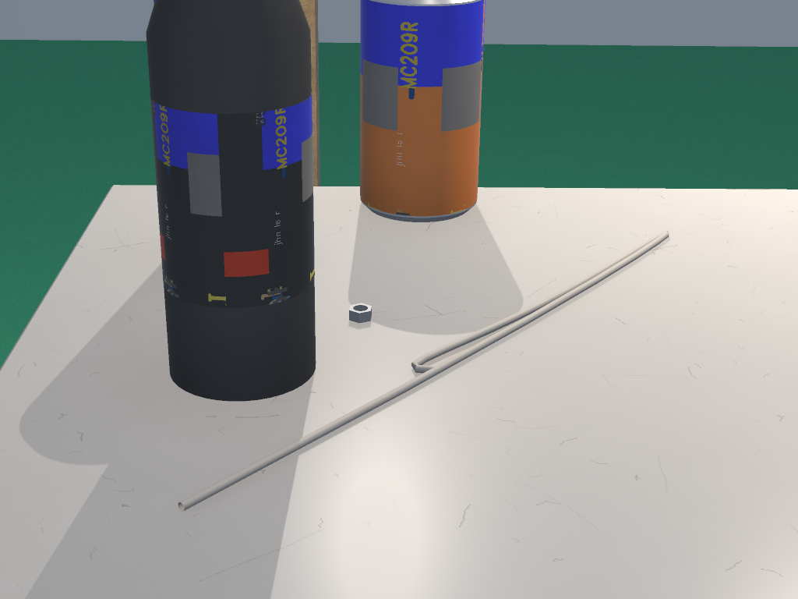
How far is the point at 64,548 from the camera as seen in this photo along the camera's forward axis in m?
0.387

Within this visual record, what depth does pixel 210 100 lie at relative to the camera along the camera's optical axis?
42.9 cm

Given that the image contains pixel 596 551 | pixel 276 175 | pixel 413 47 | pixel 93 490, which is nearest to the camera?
pixel 596 551

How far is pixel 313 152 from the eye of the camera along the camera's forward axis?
6.599ft

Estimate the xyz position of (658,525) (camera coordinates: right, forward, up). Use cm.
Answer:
(8.6, 40.3, -7.5)

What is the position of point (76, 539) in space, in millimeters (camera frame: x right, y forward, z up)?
(-103, 392, -77)

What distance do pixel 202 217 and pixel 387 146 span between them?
0.218m

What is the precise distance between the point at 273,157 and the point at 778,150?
3354 millimetres

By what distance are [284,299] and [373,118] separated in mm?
208

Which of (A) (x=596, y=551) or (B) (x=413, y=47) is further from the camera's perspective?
(B) (x=413, y=47)

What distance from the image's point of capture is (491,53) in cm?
470.1

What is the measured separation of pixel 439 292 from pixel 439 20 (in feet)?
0.470

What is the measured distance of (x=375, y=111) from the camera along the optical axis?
64.7cm

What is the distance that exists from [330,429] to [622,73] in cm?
414.7

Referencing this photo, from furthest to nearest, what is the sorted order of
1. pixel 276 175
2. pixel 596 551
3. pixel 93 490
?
pixel 276 175, pixel 93 490, pixel 596 551

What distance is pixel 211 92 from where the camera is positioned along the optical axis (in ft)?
1.403

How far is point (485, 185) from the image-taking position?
10.615 ft

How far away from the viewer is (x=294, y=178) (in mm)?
453

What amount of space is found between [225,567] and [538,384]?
16.6cm

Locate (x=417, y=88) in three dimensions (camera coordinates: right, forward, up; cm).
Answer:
(0.9, 63.1, 10.9)

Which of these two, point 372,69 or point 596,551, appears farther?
point 372,69

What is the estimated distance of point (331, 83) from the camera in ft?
13.864

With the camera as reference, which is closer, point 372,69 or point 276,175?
point 276,175
